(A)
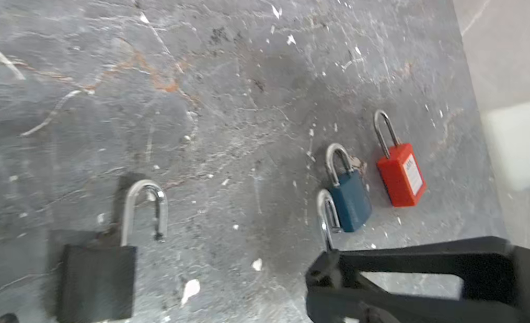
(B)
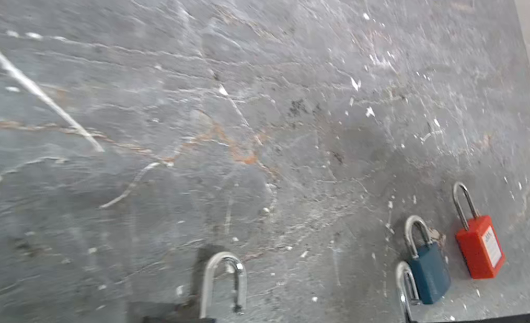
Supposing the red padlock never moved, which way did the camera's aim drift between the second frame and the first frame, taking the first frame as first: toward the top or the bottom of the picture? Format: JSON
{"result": "the top"}
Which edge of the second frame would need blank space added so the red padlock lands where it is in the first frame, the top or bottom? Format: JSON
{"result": "bottom"}
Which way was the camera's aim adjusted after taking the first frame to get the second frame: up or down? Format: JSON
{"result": "up"}
